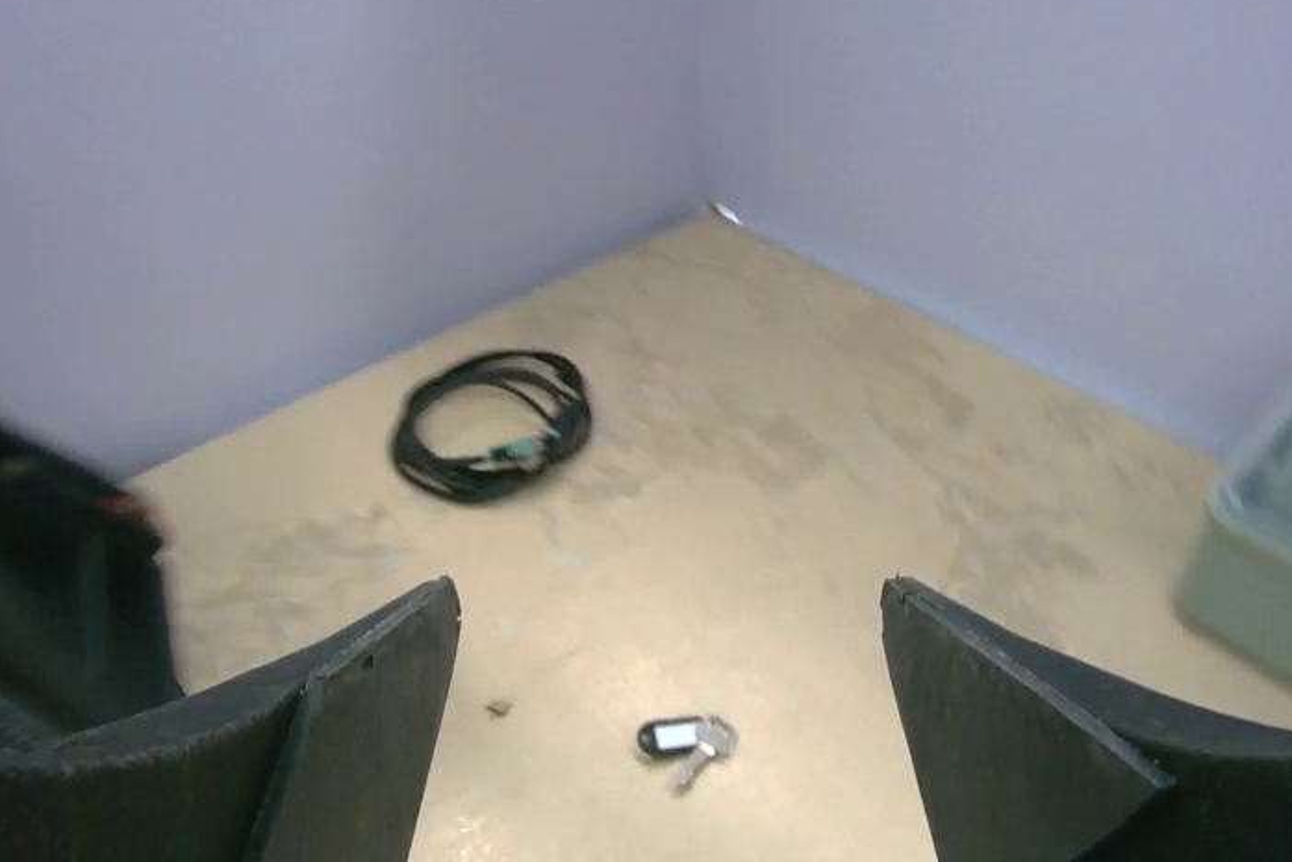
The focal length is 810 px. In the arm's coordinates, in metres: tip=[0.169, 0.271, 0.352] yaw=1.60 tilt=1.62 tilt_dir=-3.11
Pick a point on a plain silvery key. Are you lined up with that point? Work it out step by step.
Plain silvery key: pixel (716, 736)
Spot straight below the gripper: below the image
Error right in the image ≈ 0.009 m
Error up in the image ≈ 0.134 m
Image right, in the arm's axes = (cos(yaw), sin(yaw)) = (cos(1.60), sin(1.60)) = (-0.029, 1.000)
Image up, in the arm's axes = (-sin(yaw), cos(yaw)) = (-1.000, -0.029)
Move = error right × image right + error up × image up = 0.009 × (-0.029, 1.000) + 0.134 × (-1.000, -0.029) = (-0.134, 0.005) m
Goal = tip + move = (0.169, 0.271) + (-0.134, 0.005) = (0.035, 0.276) m
Length of the move = √((-0.134)² + 0.005²) = 0.134 m
Lined up (within 0.02 m)? 0.134 ≥ 0.02, so no
